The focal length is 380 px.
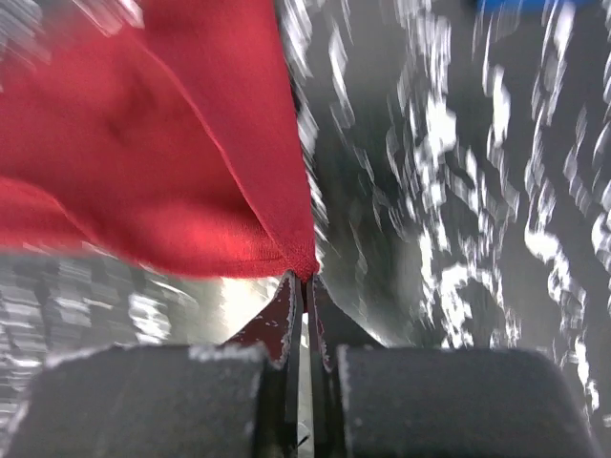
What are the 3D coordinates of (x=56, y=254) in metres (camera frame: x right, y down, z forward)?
(-0.273, 0.023, 0.400)

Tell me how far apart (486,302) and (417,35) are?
0.249 metres

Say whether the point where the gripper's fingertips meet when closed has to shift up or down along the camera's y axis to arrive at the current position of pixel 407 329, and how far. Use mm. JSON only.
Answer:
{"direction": "down", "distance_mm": 70}

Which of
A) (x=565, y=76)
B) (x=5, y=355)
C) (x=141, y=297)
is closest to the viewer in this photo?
(x=565, y=76)

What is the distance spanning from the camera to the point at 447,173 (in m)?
0.336

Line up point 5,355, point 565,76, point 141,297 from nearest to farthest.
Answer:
1. point 565,76
2. point 141,297
3. point 5,355

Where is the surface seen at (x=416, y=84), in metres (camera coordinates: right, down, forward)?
(0.098, -0.135, 0.338)

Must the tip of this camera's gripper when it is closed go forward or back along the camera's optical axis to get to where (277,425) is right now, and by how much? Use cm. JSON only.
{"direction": "back", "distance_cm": 8.7}

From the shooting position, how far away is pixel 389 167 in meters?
0.343

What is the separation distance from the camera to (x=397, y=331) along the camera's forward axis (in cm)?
34.6

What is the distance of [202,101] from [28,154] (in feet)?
0.633

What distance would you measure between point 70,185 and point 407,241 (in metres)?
0.316

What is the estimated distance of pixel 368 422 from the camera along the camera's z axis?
0.125 feet

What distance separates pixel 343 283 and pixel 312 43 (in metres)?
0.229

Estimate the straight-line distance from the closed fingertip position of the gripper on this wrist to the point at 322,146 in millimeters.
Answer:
228

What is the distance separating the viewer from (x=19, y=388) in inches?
1.24

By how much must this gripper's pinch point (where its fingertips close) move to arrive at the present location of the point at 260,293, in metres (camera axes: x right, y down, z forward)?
(-0.046, 0.040, 0.216)

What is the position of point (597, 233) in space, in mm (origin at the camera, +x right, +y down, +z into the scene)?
(247, 0, 317)

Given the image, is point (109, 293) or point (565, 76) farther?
point (109, 293)

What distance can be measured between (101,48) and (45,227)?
0.589 feet

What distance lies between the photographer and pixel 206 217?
0.307 m

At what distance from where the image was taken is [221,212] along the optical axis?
0.999ft

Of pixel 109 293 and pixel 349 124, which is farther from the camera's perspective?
pixel 109 293

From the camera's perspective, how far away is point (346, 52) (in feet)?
1.139

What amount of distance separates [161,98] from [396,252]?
0.259 meters

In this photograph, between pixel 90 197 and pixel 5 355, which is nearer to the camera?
pixel 90 197

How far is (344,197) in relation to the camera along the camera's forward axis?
351mm
